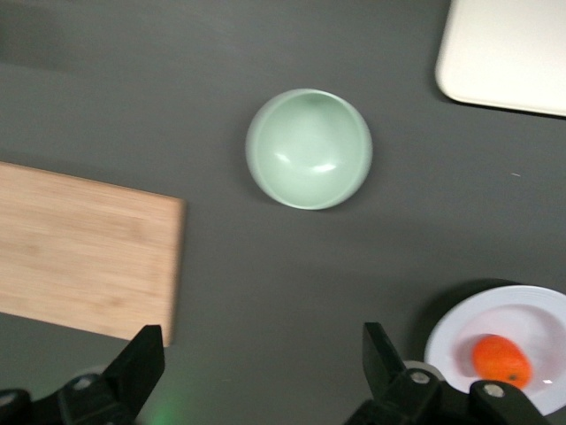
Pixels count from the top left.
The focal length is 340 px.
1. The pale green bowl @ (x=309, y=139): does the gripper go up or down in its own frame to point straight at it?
up
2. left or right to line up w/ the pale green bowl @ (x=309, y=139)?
right
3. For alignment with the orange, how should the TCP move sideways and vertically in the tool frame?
0.292 metres to the right, 0.151 metres down
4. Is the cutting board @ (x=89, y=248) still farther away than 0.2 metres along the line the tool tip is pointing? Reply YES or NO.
YES
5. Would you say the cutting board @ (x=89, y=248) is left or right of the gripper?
left
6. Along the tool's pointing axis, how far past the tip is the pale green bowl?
0.279 metres
